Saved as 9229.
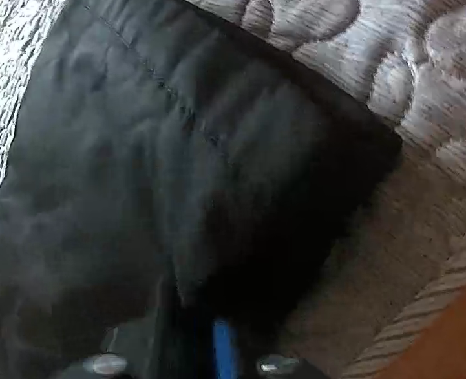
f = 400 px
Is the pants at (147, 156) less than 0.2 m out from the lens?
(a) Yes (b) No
(a)
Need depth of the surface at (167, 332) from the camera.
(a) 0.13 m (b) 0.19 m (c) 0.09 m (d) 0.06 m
(c)
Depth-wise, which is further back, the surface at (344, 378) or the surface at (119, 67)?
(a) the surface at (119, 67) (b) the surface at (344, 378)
(a)
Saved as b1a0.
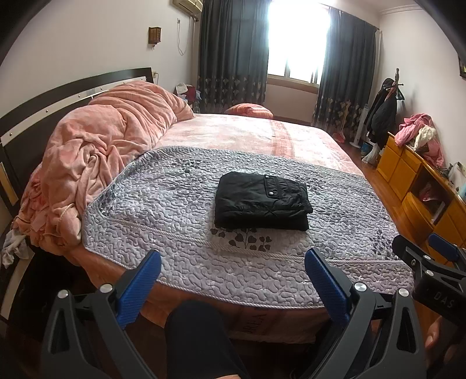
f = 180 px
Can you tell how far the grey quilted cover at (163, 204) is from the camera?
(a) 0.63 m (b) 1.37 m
(a)
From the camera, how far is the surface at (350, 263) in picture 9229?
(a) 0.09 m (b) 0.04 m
(a)
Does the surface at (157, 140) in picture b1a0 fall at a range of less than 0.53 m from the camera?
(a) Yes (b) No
(b)
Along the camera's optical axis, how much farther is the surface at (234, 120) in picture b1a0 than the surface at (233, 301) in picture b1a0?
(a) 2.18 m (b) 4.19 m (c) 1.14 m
(c)
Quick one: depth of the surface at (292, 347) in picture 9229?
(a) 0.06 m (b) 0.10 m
(b)
